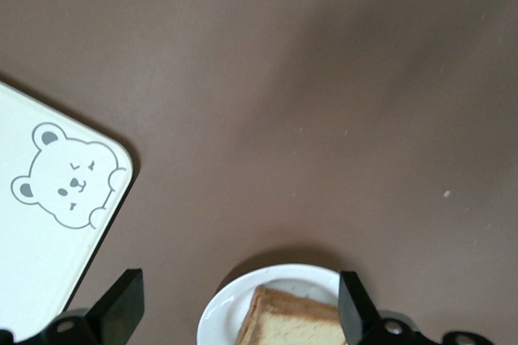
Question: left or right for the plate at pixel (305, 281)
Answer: For the plate at pixel (305, 281), it's right.

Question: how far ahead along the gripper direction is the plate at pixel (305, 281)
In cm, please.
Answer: Still 23.5 cm.

